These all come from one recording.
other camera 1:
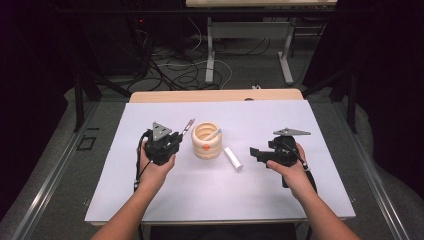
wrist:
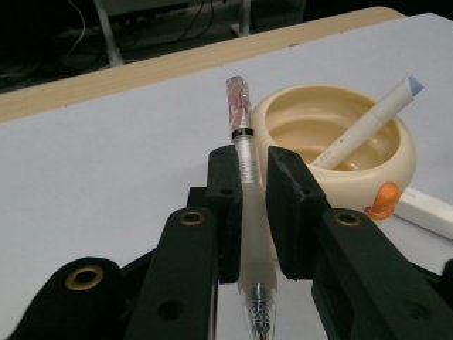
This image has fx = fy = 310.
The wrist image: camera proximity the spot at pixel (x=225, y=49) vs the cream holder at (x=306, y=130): The cream holder at (x=306, y=130).
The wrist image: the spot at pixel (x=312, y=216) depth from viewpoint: 0.078 metres.
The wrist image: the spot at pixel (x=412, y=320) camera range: 0.047 metres.
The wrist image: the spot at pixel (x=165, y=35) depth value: 1.793 metres.
